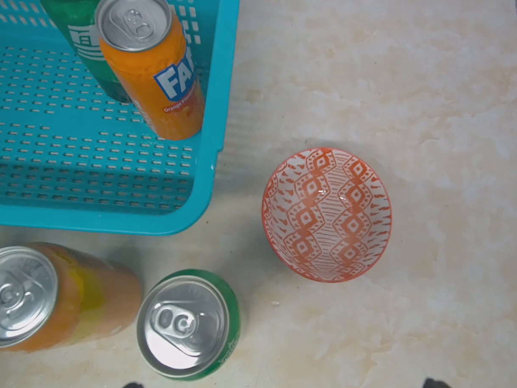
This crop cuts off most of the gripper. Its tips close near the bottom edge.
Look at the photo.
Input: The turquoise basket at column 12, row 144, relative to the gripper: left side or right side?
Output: left
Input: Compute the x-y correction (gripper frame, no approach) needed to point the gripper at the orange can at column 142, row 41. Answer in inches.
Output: left: 4.1in, up: 4.1in
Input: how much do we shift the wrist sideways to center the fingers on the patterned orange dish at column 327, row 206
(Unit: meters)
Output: right: 0.040m
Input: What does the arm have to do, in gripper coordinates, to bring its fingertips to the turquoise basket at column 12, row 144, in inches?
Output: left: 11.4in, up: 0.9in, forward: 9.3in
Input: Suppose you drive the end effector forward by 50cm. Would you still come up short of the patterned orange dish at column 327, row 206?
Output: no
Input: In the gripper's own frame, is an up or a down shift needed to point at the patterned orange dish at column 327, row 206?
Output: down
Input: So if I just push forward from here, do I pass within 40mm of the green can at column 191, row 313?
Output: no
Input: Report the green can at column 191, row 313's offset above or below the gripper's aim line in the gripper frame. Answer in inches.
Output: down: 1.3in
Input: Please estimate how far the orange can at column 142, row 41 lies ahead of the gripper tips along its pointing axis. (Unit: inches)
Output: ~6.8in
